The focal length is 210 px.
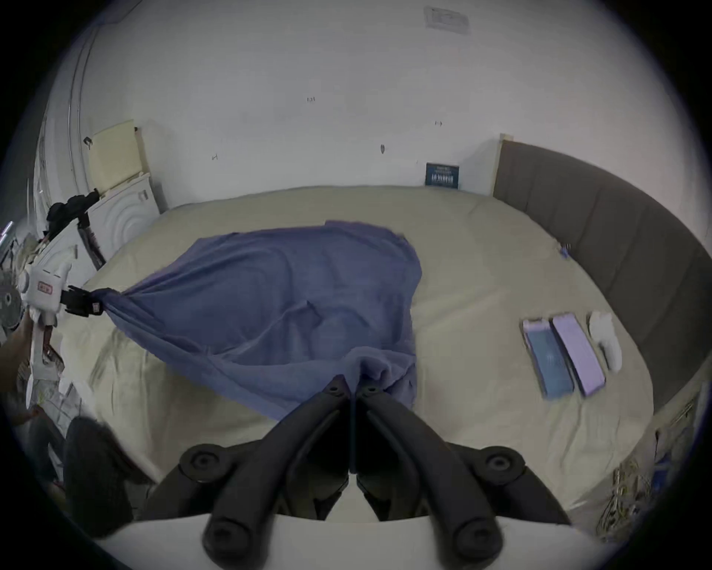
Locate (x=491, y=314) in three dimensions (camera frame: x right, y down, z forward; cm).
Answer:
(22.1, 4.6, 29.6)

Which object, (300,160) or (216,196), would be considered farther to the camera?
(216,196)

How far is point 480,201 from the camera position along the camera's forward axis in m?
0.724

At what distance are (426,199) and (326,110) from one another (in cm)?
64.1

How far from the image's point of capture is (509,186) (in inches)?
26.62

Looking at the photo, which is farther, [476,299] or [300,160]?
[300,160]

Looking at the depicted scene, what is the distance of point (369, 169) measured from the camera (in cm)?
93.6

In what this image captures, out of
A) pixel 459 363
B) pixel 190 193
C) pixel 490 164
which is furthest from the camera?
pixel 190 193

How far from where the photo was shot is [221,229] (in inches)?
23.92

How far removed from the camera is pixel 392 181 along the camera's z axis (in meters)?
0.963

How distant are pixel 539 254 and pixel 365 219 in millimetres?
486

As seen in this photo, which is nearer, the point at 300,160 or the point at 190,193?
the point at 300,160

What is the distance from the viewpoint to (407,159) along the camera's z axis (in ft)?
2.913

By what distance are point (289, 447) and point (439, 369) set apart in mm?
235

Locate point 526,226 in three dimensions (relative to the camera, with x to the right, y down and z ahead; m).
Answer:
(0.535, -0.185, 0.503)

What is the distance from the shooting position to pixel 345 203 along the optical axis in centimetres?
72.2

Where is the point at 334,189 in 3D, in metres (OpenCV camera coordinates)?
(-0.100, -0.446, 0.909)

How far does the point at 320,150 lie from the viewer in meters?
0.891

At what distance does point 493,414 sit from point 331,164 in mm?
1100

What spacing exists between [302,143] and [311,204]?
0.438 metres

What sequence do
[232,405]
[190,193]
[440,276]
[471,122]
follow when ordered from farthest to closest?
[190,193] → [471,122] → [440,276] → [232,405]

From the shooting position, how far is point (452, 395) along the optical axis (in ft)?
0.699

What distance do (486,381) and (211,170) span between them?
1.518 meters
